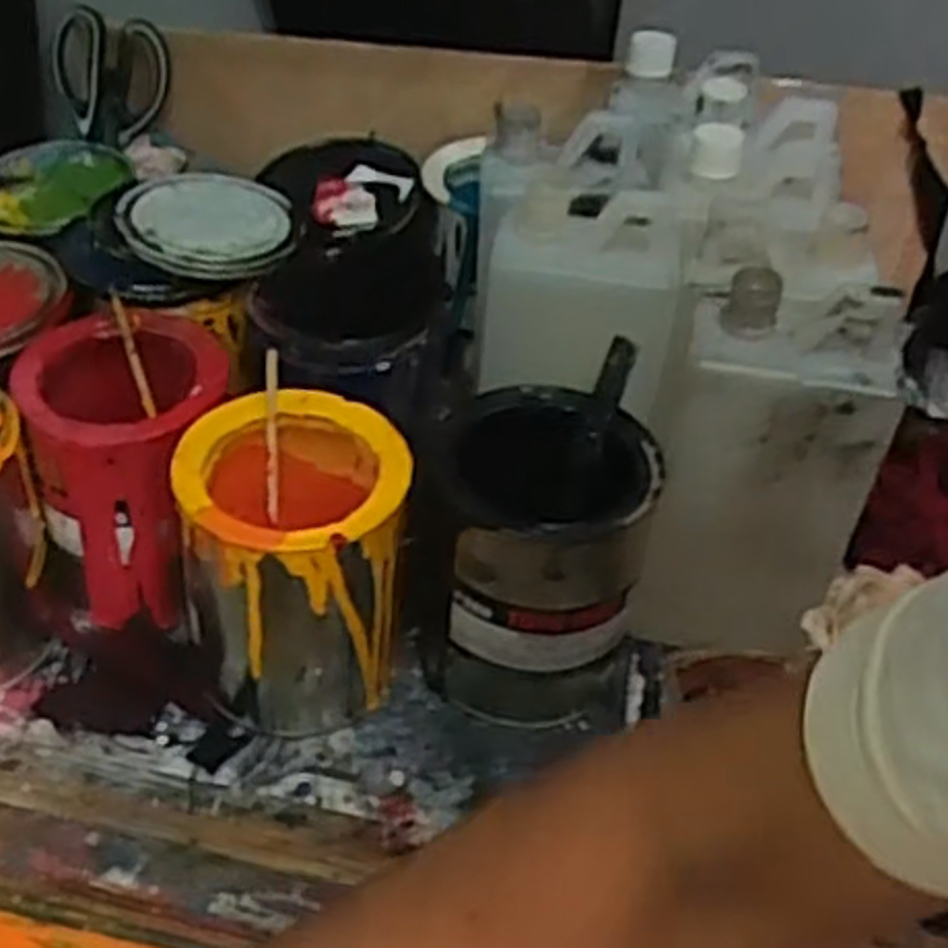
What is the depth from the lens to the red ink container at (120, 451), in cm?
66.4
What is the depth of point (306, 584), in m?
0.561
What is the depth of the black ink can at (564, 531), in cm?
61.9
